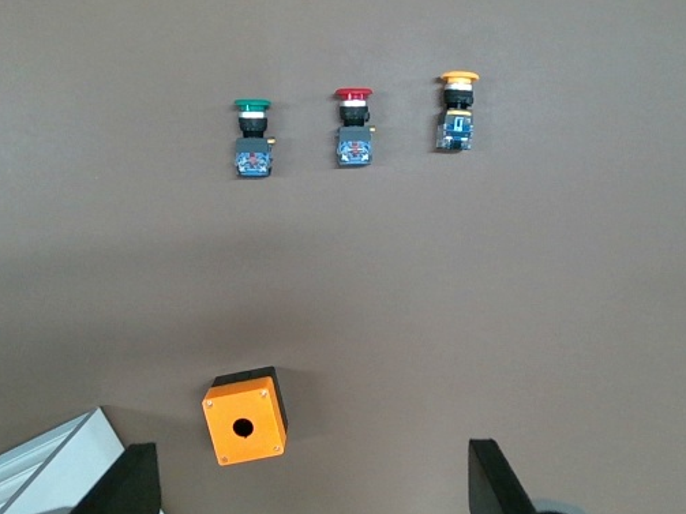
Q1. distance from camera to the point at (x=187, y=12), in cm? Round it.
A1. 54 centimeters.

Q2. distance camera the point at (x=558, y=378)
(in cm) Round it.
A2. Close to 61 centimeters.

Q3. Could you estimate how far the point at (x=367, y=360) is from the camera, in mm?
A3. It's roughly 608 millimeters from the lens.

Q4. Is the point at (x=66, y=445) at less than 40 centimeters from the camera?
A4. No

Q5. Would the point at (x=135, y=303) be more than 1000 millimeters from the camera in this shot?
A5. No

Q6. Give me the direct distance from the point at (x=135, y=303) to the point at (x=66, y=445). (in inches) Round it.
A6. About 6 inches apart.

